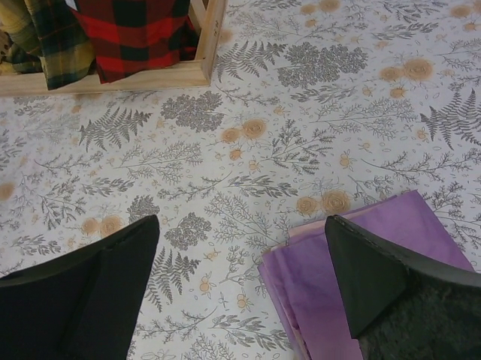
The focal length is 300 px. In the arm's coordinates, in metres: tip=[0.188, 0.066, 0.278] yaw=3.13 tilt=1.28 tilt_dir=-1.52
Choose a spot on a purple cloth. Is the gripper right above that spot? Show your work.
Purple cloth: at (299, 270)
Spot straight below the gripper: (286, 272)
Error right in the image ≈ 0.016 m
Error up in the image ≈ 0.002 m
Image right, in the arm's axes = (cos(yaw), sin(yaw)) = (cos(3.13), sin(3.13)) = (-1.000, 0.012)
Image up, in the arm's axes = (-sin(yaw), cos(yaw)) = (-0.012, -1.000)
Move = error right · image right + error up · image up = 0.016 · (-1.000, 0.012) + 0.002 · (-0.012, -1.000) = (-0.016, -0.002) m
Goal = tip + move = (0.188, 0.066) + (-0.016, -0.002) = (0.172, 0.064) m
Distance to move = √((-0.016)² + (-0.002)²) = 0.016 m
Lined up (within 0.02 m)? 0.016 < 0.02, so yes
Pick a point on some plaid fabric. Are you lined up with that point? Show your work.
Plaid fabric: at (136, 35)
Spot straight below the gripper: (286, 272)
Error right in the image ≈ -0.163 m
Error up in the image ≈ 0.282 m
Image right, in the arm's axes = (cos(yaw), sin(yaw)) = (cos(3.13), sin(3.13)) = (-1.000, 0.012)
Image up, in the arm's axes = (-sin(yaw), cos(yaw)) = (-0.012, -1.000)
Move = error right · image right + error up · image up = -0.163 · (-1.000, 0.012) + 0.282 · (-0.012, -1.000) = (0.160, -0.284) m
Goal = tip + move = (0.188, 0.066) + (0.160, -0.284) = (0.348, -0.218) m
Distance to move = √(0.160² + (-0.284)²) = 0.326 m
Lined up (within 0.02 m)? 0.326 ≥ 0.02, so no
